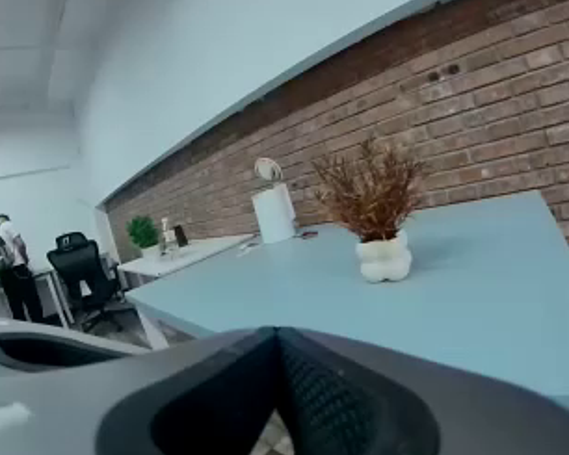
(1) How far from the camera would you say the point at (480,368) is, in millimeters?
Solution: 237 millimeters
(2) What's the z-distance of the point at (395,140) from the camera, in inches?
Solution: 37.3 inches
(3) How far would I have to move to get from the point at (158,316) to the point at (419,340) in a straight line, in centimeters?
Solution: 65.4 centimeters
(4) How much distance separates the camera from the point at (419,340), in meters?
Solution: 0.318 meters
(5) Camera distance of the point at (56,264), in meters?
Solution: 2.203 meters
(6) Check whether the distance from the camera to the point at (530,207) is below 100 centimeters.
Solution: Yes
